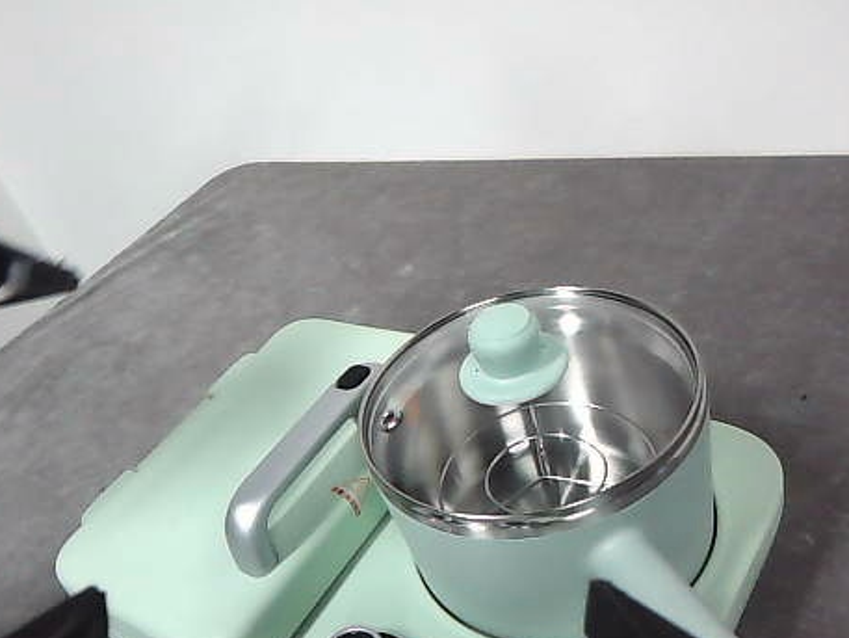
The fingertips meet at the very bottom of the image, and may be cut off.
### Distance, please: fingertips to the appliance at pixel [266, 557].
31.4 centimetres in a straight line.

